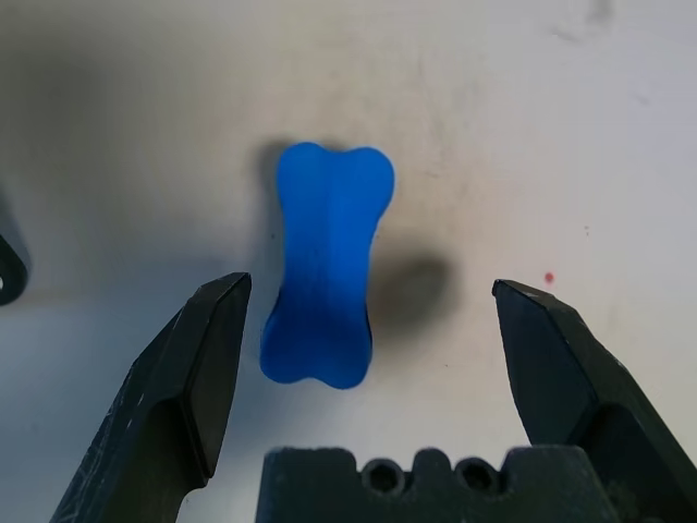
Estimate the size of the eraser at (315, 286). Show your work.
True size ≈ 6.4 cm
Edge pixels: (303, 379), (334, 149)
Size in pixels = sqrt((334 - 303)^2 + (379 - 149)^2) = 232 px
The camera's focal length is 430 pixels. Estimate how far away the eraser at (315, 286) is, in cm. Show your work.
Depth = focal length * true size / size in pixels = 430 * 6.4 / 232 = 11.9 cm
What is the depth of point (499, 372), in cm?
13.4
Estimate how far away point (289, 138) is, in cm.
12.7
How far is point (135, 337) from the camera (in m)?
0.131
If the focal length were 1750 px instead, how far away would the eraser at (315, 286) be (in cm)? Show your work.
Depth = focal length * true size / size in pixels = 1750 * 6.4 / 232 = 48.3 cm
